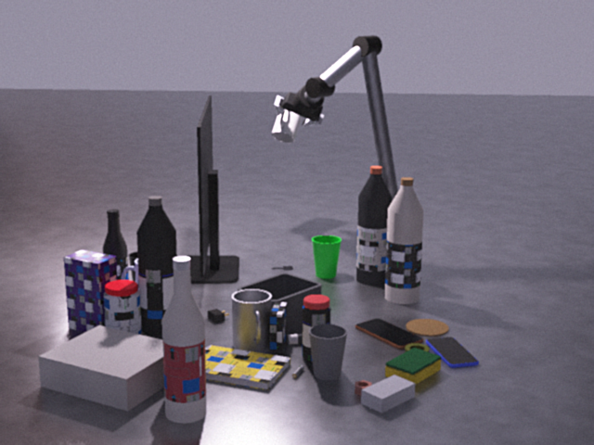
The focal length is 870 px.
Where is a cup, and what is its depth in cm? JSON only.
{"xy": [328, 349], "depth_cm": 172.3}
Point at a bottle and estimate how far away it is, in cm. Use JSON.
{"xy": [184, 350], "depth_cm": 153.8}
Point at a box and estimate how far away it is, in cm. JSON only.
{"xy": [87, 287], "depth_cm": 194.5}
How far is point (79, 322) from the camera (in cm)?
198.2
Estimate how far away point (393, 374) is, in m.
1.749
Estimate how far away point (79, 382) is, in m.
1.659
